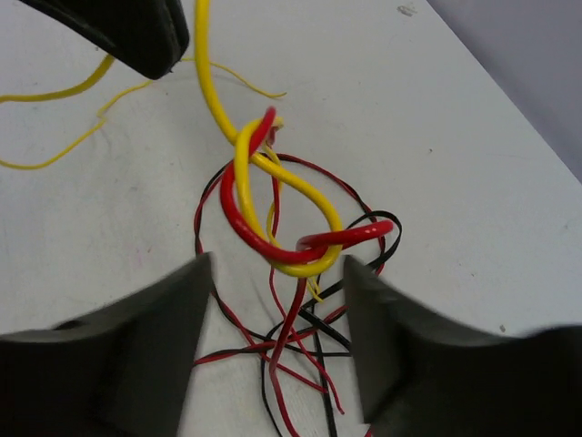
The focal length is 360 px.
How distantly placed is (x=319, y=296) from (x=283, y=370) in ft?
0.228

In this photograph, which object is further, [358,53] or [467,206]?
[358,53]

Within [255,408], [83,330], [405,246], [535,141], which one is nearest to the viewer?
[83,330]

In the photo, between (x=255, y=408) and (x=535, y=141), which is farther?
(x=535, y=141)

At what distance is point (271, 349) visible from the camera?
0.295 metres

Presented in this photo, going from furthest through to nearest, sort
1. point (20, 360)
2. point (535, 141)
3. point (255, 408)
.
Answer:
1. point (535, 141)
2. point (255, 408)
3. point (20, 360)

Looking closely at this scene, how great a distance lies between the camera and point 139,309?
8.6cm

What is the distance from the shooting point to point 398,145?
0.416 meters

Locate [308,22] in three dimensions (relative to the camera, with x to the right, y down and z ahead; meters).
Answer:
(0.024, -0.280, 0.491)

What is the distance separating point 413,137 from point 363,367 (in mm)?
372

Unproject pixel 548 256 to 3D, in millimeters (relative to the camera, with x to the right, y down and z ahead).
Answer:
(276, 35, 378)

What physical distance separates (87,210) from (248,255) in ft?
0.502

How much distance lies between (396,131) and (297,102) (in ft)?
0.401

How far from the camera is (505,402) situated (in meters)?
0.044

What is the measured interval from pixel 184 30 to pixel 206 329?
9.37 inches

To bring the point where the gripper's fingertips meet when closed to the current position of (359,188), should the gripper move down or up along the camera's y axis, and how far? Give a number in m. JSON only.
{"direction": "up", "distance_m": 0.055}

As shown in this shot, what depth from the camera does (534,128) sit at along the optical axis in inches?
18.34

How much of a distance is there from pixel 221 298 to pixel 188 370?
0.656 feet

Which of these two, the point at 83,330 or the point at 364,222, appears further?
the point at 364,222

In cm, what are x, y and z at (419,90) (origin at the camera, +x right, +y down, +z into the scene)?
(16.8, -17.4, 46.3)

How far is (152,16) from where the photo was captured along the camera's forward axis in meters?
0.099

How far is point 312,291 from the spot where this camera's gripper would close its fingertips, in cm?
17.5

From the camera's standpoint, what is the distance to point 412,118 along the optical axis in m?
0.439

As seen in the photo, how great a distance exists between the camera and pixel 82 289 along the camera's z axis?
293 millimetres

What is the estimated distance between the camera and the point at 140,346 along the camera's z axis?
74 mm

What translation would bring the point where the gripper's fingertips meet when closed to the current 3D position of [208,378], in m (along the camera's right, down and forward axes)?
(-0.059, 0.105, 0.129)

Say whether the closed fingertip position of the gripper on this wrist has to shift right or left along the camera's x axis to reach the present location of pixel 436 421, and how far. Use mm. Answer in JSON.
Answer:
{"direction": "right", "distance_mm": 32}
